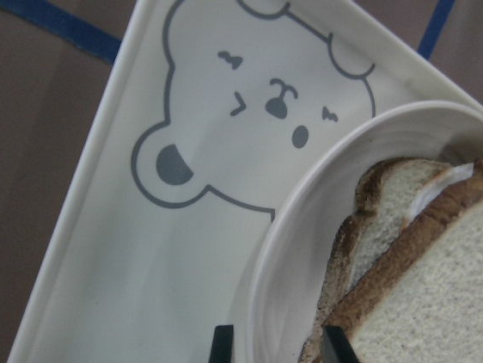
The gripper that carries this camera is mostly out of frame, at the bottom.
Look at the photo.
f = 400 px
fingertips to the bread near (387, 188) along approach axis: 18mm
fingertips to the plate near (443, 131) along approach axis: 37mm
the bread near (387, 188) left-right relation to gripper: right
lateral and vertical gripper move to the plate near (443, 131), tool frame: 80mm to the right / 91mm up
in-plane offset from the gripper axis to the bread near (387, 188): 48mm to the right / 64mm up
